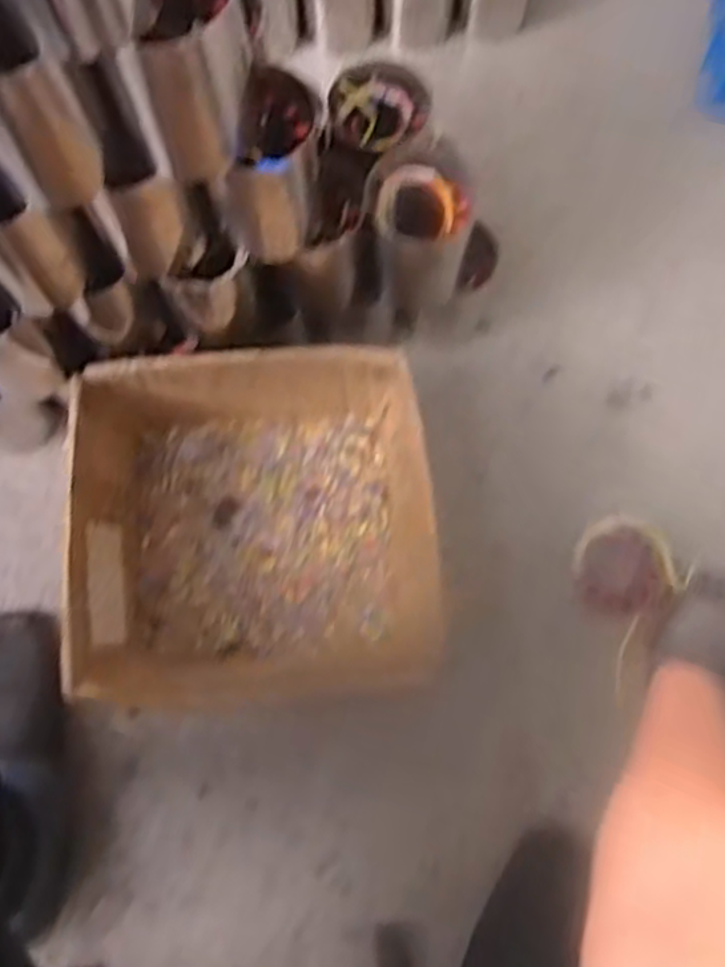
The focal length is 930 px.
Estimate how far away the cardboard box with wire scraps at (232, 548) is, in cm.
84.6
